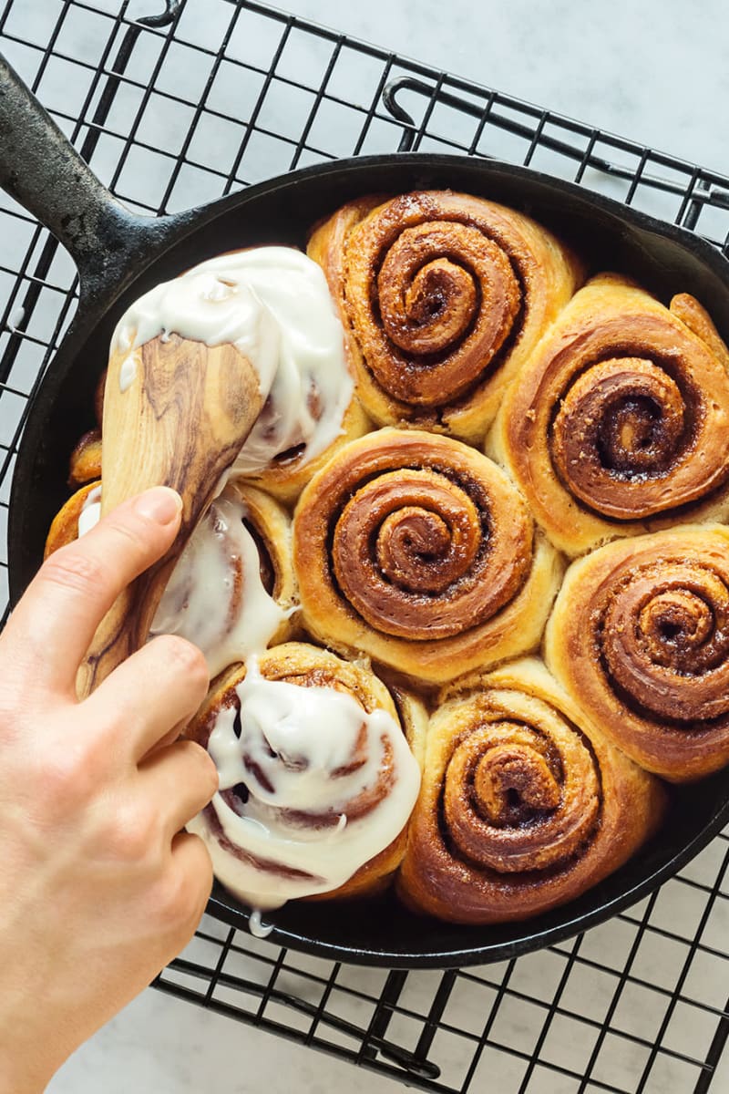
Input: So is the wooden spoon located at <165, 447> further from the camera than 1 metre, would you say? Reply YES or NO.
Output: NO
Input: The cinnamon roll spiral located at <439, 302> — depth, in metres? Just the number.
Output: 0.574
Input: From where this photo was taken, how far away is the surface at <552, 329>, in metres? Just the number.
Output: 0.578
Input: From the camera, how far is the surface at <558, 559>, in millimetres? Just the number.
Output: 584
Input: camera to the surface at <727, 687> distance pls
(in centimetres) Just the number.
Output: 56.0
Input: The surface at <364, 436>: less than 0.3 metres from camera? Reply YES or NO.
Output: NO
